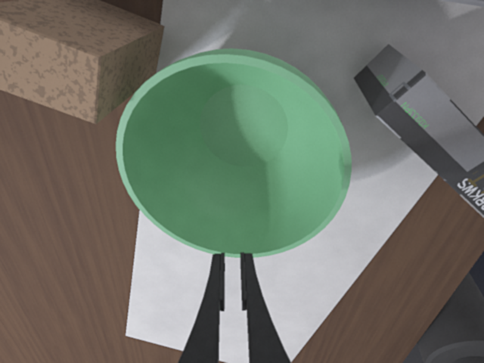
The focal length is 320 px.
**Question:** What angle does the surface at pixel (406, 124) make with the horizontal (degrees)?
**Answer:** 0 degrees

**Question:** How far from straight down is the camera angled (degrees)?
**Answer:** 35 degrees

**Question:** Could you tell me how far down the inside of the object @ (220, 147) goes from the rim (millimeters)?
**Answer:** 66 millimeters

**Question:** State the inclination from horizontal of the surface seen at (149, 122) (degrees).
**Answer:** 70 degrees

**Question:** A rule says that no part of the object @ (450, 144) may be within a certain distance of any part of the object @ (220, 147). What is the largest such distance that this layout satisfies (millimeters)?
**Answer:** 16 millimeters

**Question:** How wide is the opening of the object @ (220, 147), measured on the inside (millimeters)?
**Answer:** 127 millimeters

